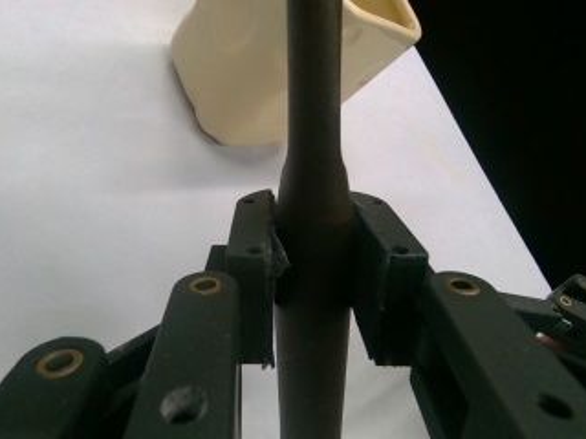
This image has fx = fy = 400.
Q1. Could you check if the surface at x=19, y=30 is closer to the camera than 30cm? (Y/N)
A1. Y

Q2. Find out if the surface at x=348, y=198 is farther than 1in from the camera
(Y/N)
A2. Y

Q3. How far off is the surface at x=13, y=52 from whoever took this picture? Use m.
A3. 0.175

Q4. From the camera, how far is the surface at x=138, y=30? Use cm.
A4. 23.3

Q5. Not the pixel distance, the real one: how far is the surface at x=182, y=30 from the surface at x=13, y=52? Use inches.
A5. 3.4

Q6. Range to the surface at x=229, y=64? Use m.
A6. 0.197

